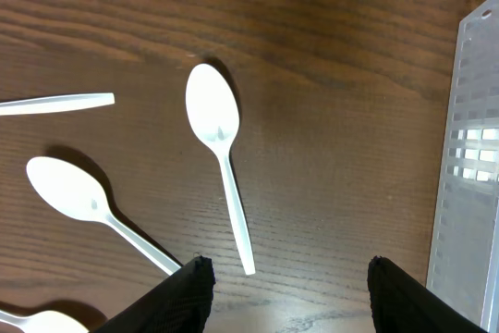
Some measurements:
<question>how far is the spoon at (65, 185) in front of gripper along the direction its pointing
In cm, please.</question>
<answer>12.6 centimeters</answer>
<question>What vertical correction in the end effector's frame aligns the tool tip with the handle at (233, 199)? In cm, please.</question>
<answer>down 5.8 centimeters</answer>
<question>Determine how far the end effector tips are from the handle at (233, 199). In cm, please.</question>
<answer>15.3 centimeters</answer>
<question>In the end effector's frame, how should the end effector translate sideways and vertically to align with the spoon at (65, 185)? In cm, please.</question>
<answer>left 17.0 centimeters; down 4.0 centimeters</answer>
